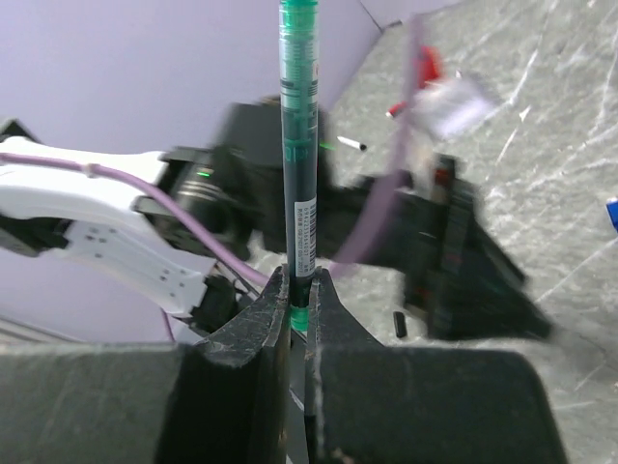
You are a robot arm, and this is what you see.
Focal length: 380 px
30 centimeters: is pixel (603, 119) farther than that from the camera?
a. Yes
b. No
a
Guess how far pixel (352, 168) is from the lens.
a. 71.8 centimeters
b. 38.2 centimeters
a
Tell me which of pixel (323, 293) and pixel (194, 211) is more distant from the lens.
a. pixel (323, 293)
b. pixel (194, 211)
b
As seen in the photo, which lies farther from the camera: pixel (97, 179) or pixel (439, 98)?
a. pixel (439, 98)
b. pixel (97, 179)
b
